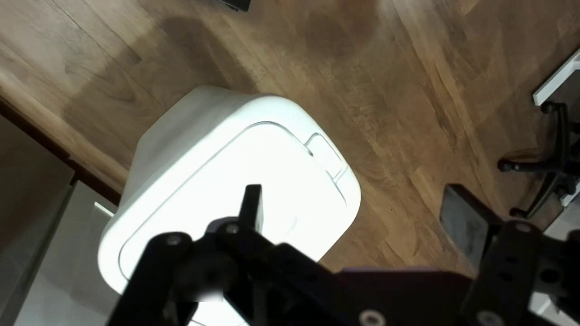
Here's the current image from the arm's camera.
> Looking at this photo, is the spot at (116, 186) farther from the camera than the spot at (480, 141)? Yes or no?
no
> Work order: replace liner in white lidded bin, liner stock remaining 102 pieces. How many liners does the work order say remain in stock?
The work order says 102 pieces remain in stock.
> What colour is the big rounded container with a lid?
White
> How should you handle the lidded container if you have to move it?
Push it slowly and low on its side so that it doesn't tip over, as it looks too wide to grip across.
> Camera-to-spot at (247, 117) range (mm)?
481 mm
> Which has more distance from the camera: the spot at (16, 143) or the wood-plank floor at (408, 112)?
the wood-plank floor at (408, 112)
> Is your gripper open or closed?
Open
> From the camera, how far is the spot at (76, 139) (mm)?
918 mm
